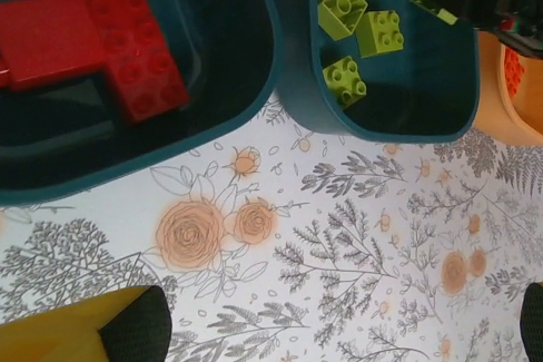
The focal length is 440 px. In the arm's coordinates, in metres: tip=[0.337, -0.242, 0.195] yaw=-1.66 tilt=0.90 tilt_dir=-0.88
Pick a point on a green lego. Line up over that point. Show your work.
Green lego: pixel (341, 5)
Going straight down, the gripper lands at: (119, 247)
Error right in the picture ~ 0.135 m
Error up in the picture ~ 0.164 m
Picture right, in the arm's axes = (cos(yaw), sin(yaw)) = (cos(-1.66), sin(-1.66)) = (-0.089, -0.996)
Picture up, in the arm's axes = (-sin(yaw), cos(yaw)) = (0.996, -0.089)
Move = error right * picture right + error up * picture up = 0.135 * (-0.089, -0.996) + 0.164 * (0.996, -0.089) = (0.151, -0.149) m
Goal = tip + move = (0.337, -0.242) + (0.151, -0.149) = (0.488, -0.391) m
Length of the move = sqrt(0.151**2 + (-0.149)**2) = 0.212 m
Lined up already (within 0.02 m)? 0.212 >= 0.02, so no
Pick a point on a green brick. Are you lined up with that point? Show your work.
Green brick: pixel (381, 36)
Going straight down, the gripper lands at: (119, 247)
Error right in the picture ~ 0.171 m
Error up in the picture ~ 0.148 m
Picture right, in the arm's axes = (cos(yaw), sin(yaw)) = (cos(-1.66), sin(-1.66)) = (-0.089, -0.996)
Picture up, in the arm's axes = (-sin(yaw), cos(yaw)) = (0.996, -0.089)
Move = error right * picture right + error up * picture up = 0.171 * (-0.089, -0.996) + 0.148 * (0.996, -0.089) = (0.132, -0.183) m
Goal = tip + move = (0.337, -0.242) + (0.132, -0.183) = (0.469, -0.425) m
Length of the move = sqrt(0.132**2 + (-0.183)**2) = 0.226 m
Lined up (within 0.02 m)? 0.226 >= 0.02, so no
